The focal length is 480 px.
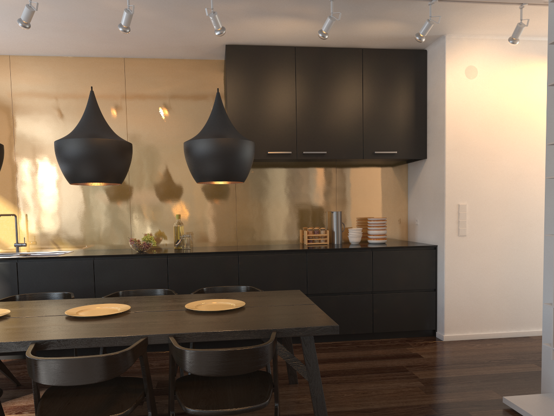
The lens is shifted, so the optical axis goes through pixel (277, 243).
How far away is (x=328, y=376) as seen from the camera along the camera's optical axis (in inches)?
141

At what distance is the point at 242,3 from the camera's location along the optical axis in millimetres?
3567

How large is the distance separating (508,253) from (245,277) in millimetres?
2476

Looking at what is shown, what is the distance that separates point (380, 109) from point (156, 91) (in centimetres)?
223

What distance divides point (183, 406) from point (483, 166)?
358 centimetres

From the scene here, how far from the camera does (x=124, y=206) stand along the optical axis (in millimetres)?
4844

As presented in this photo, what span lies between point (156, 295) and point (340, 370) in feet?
4.99

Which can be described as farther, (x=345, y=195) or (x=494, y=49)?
(x=345, y=195)

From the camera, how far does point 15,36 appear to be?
413 centimetres

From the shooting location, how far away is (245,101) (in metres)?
4.47

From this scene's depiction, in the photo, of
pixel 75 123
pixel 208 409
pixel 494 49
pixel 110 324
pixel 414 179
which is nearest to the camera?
pixel 208 409

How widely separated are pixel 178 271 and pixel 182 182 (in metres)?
1.08

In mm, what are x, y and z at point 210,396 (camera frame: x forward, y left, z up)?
(2209, 308, -702)

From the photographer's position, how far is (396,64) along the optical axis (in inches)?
182

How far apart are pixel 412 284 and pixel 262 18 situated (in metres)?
2.70

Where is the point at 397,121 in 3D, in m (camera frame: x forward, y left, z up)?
(4.67, -1.18, 1.19)

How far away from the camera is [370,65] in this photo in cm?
460

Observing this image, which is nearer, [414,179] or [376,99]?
[376,99]

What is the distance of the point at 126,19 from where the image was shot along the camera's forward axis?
3.29m

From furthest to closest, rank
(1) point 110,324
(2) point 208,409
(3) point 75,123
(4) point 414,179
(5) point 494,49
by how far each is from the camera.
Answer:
(4) point 414,179, (3) point 75,123, (5) point 494,49, (1) point 110,324, (2) point 208,409

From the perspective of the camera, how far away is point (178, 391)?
225 centimetres

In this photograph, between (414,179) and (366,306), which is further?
(414,179)

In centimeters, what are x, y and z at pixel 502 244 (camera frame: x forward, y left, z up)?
(450, -212, -1)
